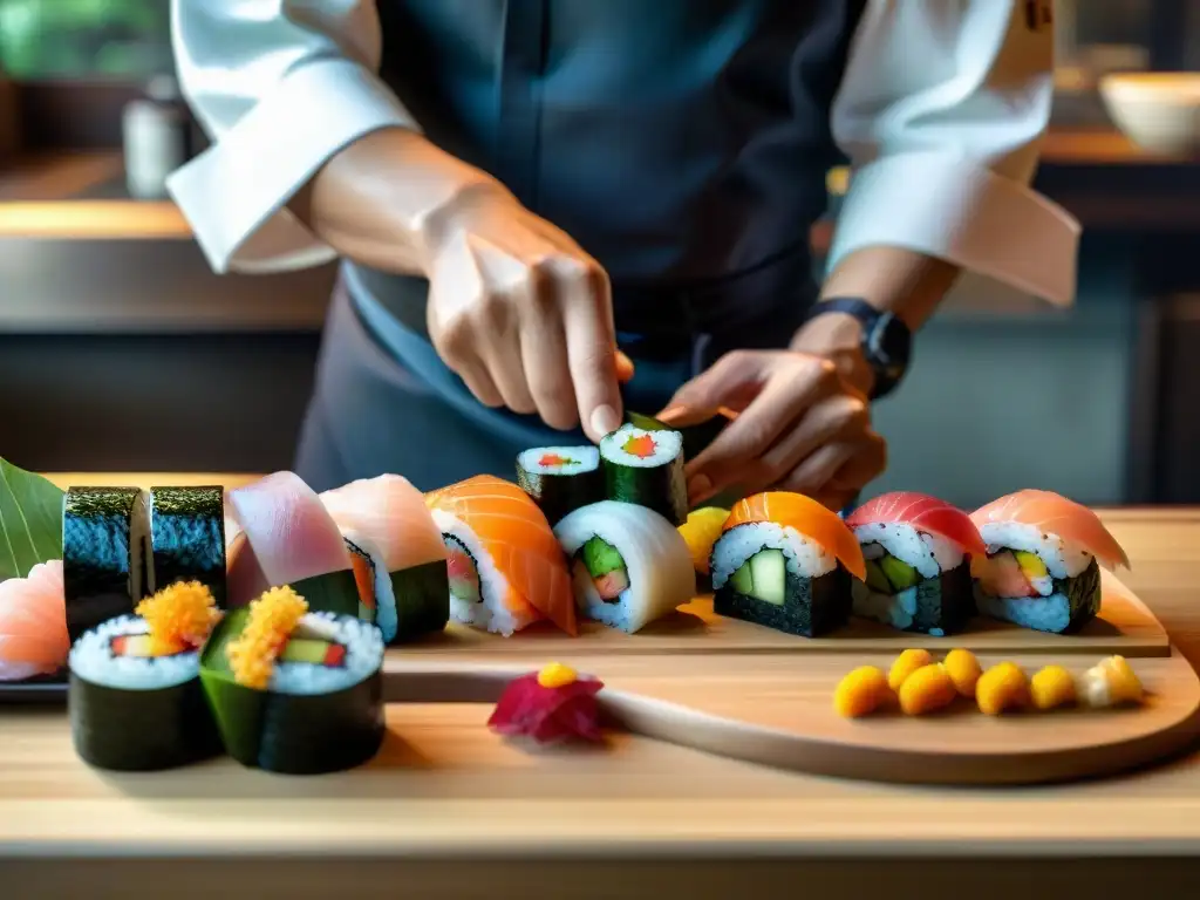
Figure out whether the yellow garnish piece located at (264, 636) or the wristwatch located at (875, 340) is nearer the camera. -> Weighing the wristwatch located at (875, 340) against the yellow garnish piece located at (264, 636) for camera distance, the nearer is the yellow garnish piece.
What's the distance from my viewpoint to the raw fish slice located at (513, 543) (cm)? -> Measured from the camera, the raw fish slice located at (513, 543) is 96.9 cm away.
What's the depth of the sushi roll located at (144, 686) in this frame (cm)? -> Looking through the camera, the sushi roll located at (144, 686) is about 85.7 cm away.
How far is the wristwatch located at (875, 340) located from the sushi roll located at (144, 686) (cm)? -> The wristwatch located at (875, 340) and the sushi roll located at (144, 686) sit about 46.4 cm from each other.
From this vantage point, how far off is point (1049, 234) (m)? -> Point (1049, 234) is at a depth of 1.241 m.
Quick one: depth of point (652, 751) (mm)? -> Looking through the camera, point (652, 751) is about 889 mm away.
